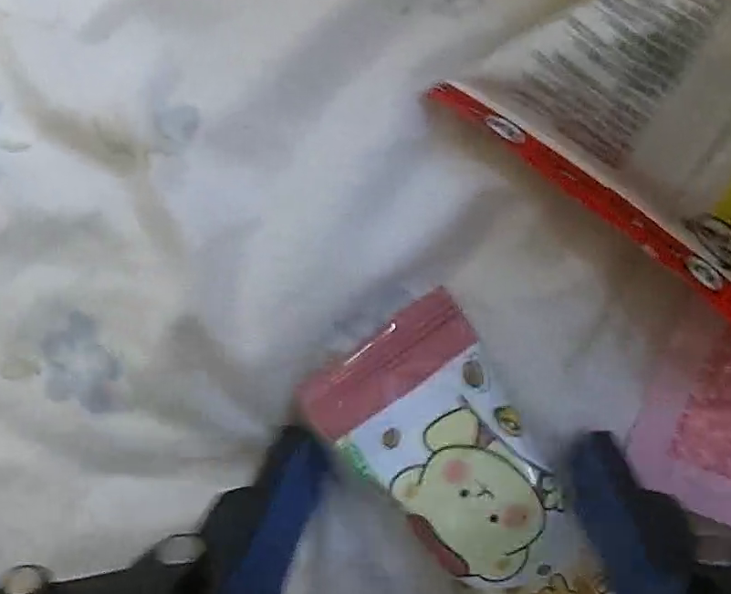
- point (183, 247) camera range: 11 cm.
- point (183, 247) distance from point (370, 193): 4 cm.
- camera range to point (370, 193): 11 cm.
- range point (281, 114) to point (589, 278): 7 cm.
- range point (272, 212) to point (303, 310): 2 cm.
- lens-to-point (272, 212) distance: 11 cm.
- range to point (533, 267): 11 cm.
